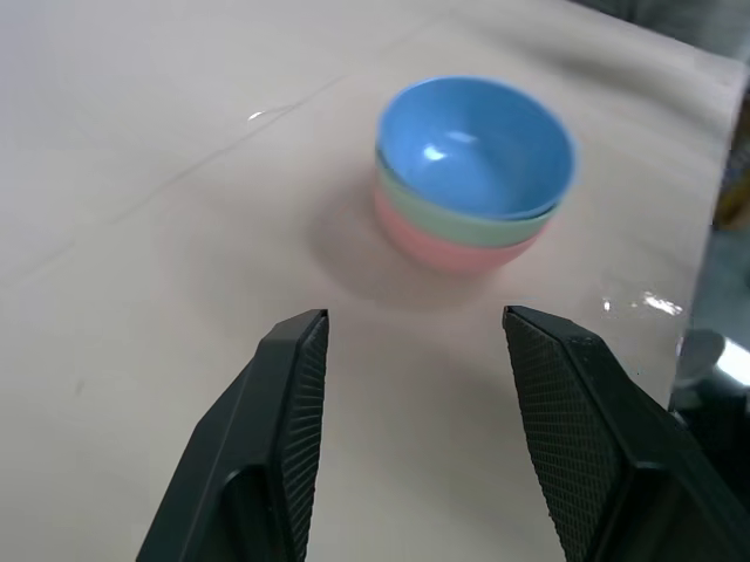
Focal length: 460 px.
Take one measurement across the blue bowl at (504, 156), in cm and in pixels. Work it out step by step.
True span ≈ 13.2 cm
Edges: (383, 116), (572, 179)
Span in the image = √((572 - 383)² + (179 - 116)²) = 199 px
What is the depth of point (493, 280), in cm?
33.6
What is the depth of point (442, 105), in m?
0.346
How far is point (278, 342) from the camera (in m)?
0.079
